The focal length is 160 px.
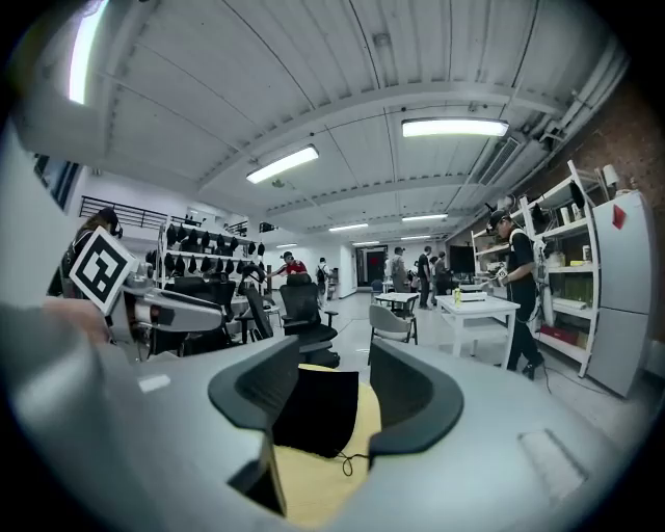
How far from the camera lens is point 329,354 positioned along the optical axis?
3.780 ft

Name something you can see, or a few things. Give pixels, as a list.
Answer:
- bag (317,411)

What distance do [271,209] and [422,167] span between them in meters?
3.66

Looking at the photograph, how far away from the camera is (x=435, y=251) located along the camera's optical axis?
4.15 meters

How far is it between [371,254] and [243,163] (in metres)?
4.12

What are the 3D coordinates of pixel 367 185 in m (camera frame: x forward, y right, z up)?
(2.996, 0.631, 1.563)

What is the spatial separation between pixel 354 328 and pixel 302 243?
10.301 ft

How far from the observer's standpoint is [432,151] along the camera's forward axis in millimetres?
1846

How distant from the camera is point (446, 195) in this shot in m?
3.09

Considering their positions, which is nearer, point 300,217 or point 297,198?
point 297,198

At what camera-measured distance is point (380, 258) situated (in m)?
4.85

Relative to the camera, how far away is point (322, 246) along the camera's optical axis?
15.510 ft

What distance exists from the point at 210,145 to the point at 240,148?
0.52 meters

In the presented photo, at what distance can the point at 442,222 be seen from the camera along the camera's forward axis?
3891 millimetres

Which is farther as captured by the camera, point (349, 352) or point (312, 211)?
point (312, 211)

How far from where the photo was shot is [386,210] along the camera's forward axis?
4148 mm

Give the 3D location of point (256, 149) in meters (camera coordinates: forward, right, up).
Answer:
(1.628, -1.030, 1.446)
